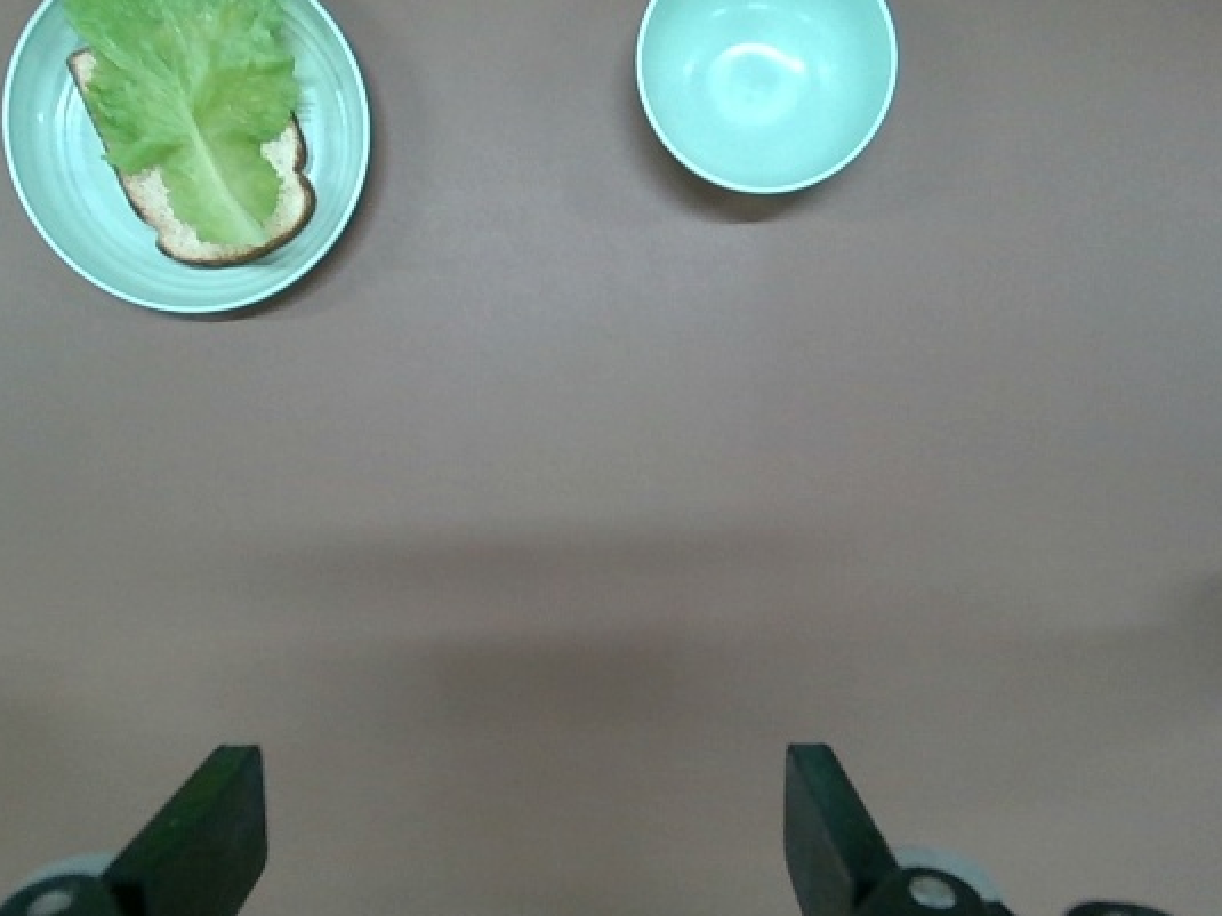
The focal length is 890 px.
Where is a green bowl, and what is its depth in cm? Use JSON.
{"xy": [766, 42], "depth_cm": 49.5}
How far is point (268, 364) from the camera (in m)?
0.518
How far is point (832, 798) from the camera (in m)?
0.128
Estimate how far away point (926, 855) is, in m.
0.541
